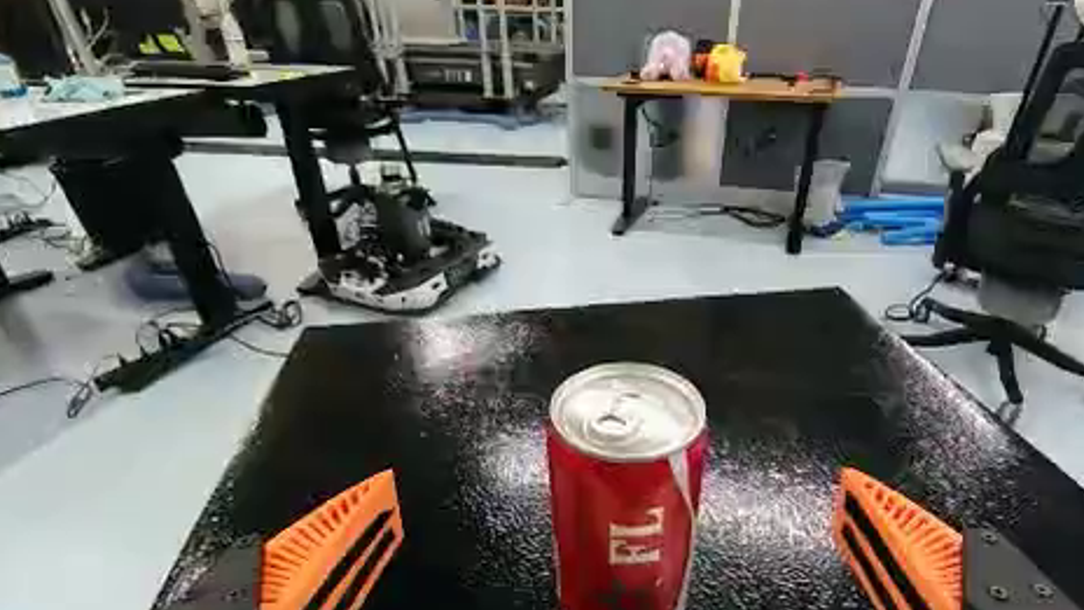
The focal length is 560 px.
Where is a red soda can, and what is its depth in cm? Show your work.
Pixel: (631, 541)
Edges: (550, 503), (699, 503)
Apparent size = 699 - 550 = 149 px
True size ≈ 5.4 cm
Depth = focal length · true size / apparent size = 560 · 5.4 / 149 = 20.3 cm
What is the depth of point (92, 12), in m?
1.606
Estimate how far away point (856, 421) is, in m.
0.352
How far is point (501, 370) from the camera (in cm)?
39.1
